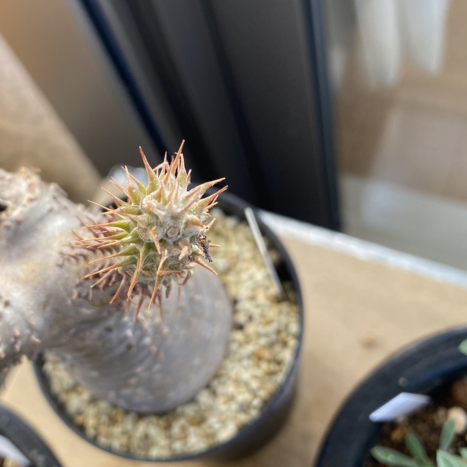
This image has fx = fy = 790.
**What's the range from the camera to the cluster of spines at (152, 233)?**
About 17.9 cm

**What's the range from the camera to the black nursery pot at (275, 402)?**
About 29.7 cm

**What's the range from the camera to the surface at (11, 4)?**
About 33.6 cm

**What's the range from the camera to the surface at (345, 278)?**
About 37.7 cm

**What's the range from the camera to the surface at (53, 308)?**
About 22.4 cm

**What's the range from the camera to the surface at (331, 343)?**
About 36.2 cm

